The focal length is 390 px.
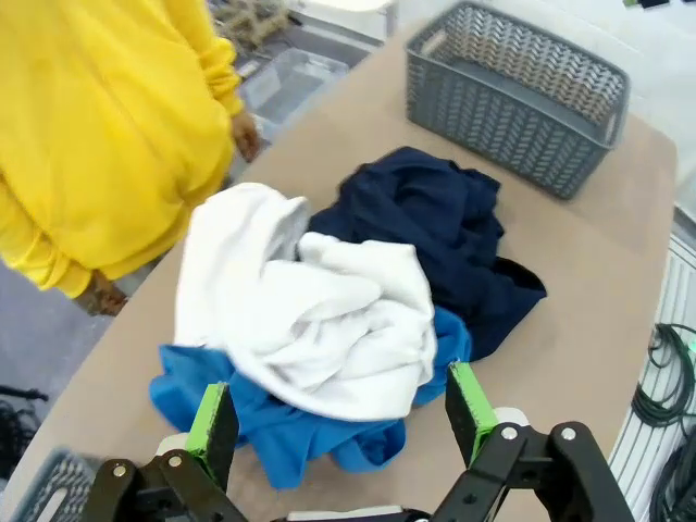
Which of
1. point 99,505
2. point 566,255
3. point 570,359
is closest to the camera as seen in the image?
point 99,505

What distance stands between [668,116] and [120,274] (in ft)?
6.582

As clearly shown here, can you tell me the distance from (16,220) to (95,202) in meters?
0.117

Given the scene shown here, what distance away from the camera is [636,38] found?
3.524ft

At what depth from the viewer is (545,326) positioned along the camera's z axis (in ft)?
1.361

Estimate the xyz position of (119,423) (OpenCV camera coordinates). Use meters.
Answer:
(-0.267, 0.185, 0.383)

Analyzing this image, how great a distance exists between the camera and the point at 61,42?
0.302 m

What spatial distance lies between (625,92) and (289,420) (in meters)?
0.585

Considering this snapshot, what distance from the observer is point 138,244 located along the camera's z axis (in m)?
0.531

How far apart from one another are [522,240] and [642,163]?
31.7cm

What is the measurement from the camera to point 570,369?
39.1 cm

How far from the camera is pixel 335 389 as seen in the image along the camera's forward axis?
0.265 meters

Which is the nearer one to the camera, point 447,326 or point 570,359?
point 447,326

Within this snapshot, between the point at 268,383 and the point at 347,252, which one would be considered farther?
the point at 347,252

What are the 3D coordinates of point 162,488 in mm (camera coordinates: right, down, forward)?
(-48, 58, 83)

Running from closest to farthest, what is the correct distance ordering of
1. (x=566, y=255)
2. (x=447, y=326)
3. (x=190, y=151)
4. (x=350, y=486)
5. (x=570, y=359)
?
1. (x=447, y=326)
2. (x=350, y=486)
3. (x=570, y=359)
4. (x=566, y=255)
5. (x=190, y=151)

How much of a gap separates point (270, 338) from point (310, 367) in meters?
0.033

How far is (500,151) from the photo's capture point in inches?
19.51

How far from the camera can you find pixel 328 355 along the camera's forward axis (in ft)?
0.836

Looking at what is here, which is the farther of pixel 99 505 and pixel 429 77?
pixel 429 77

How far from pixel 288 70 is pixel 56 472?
202.7cm

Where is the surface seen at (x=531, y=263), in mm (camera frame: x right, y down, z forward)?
(228, -3, 450)

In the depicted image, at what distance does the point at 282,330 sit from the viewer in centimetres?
24.7
